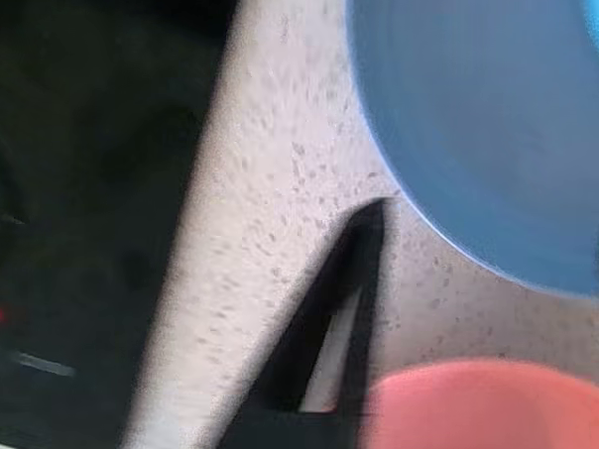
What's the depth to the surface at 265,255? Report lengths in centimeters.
25

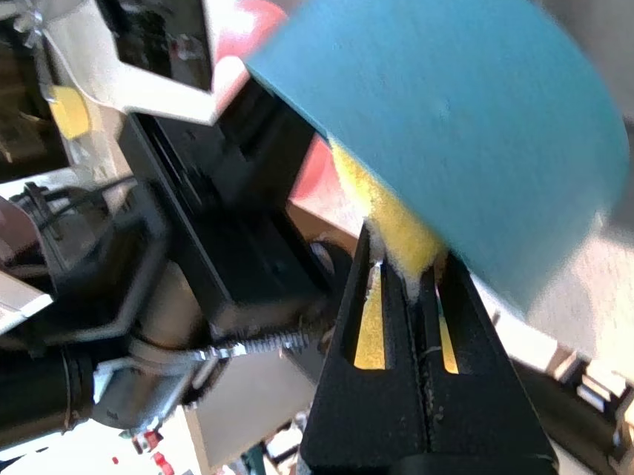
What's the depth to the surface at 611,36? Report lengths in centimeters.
42

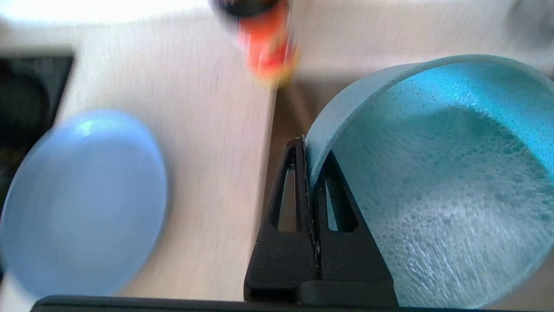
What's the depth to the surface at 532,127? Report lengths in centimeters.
14

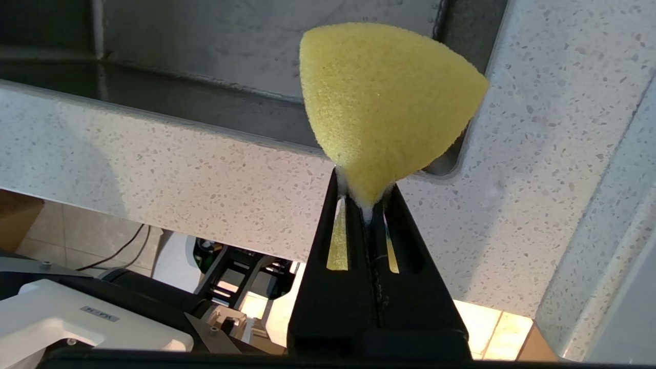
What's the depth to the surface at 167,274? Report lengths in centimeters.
111

